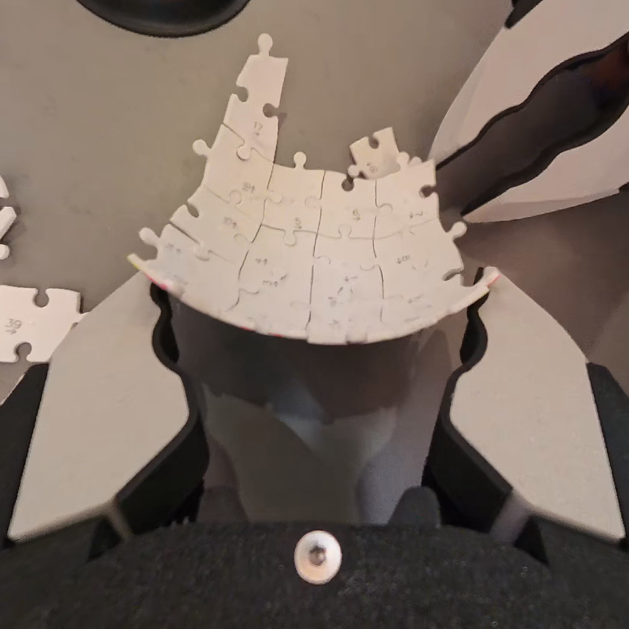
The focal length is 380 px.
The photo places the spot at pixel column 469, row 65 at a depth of 19.1cm.
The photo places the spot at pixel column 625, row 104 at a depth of 12.3cm.
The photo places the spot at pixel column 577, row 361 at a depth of 8.3cm.
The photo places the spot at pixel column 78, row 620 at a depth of 4.7cm.
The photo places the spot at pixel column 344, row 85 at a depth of 17.8cm.
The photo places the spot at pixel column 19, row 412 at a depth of 7.6cm.
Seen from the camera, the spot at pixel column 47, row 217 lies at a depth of 15.0cm.
